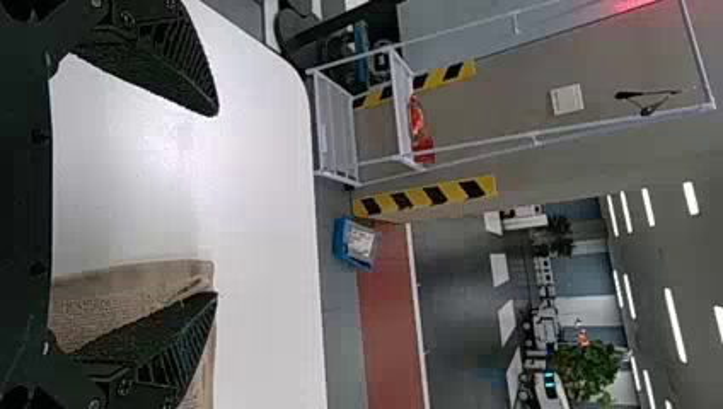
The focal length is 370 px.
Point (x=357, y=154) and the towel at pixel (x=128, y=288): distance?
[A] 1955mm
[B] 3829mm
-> A
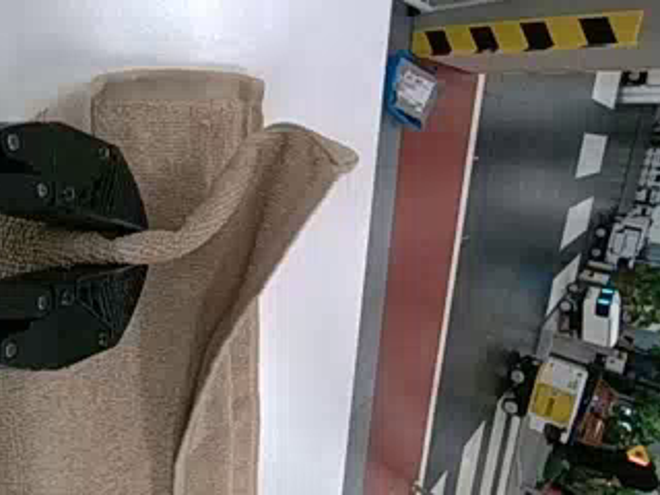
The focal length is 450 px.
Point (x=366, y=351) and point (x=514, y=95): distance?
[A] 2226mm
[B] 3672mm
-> A
